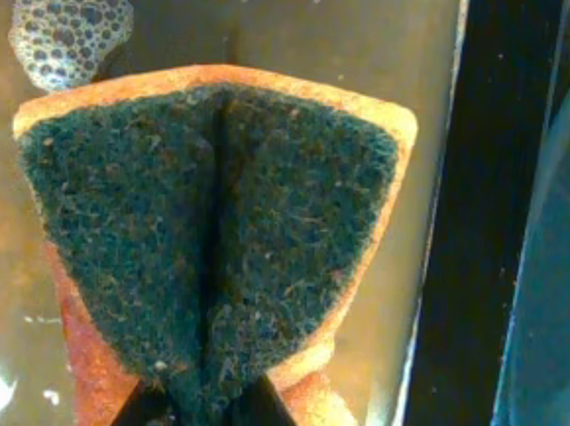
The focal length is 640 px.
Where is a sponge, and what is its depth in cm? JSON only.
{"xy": [217, 171], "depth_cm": 8.6}
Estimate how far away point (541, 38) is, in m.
0.17
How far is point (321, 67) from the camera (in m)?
0.19
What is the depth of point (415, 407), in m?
0.20
